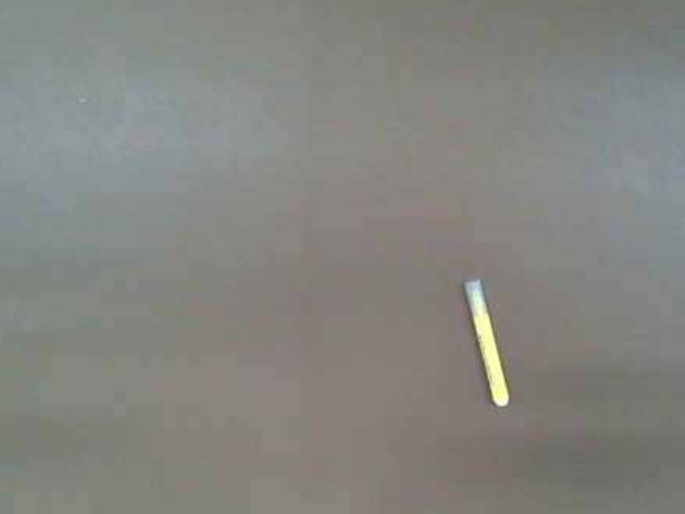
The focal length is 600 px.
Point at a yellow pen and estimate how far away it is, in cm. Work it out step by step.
Location: (488, 343)
Opposite edges: (472, 281), (503, 406)
Span in pixels = sqrt((503 - 472)^2 + (406 - 281)^2) = 129 px
True span: about 13.5 cm
Distance = focal length * true span / span in pixels = 600 * 13.5 / 129 = 62.8 cm
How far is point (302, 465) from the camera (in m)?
0.633
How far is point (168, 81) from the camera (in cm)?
56.9
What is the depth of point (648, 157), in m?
0.593
